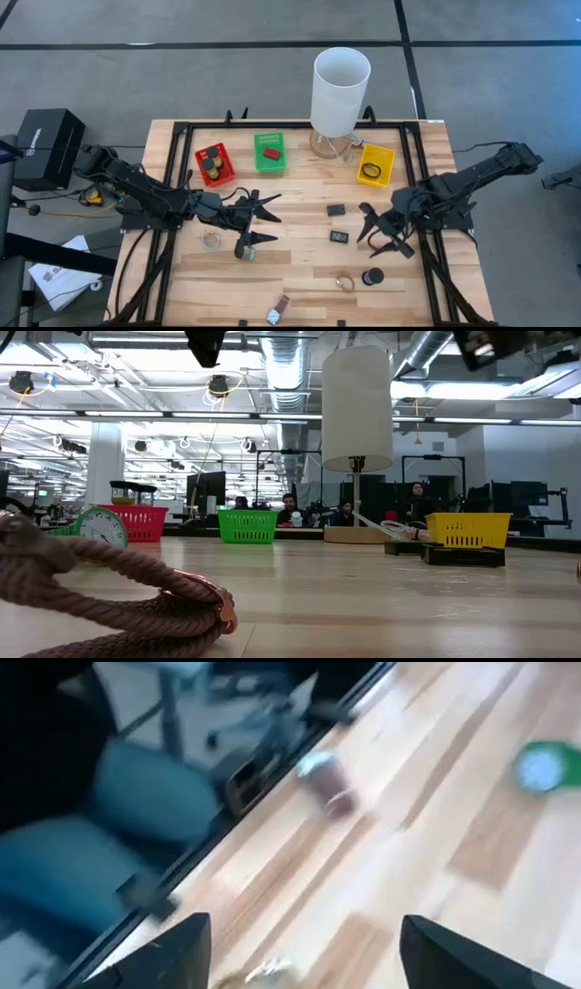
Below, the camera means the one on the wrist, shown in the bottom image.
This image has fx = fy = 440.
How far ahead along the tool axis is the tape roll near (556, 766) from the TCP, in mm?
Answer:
Approximately 286 mm
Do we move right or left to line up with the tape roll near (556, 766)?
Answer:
Right
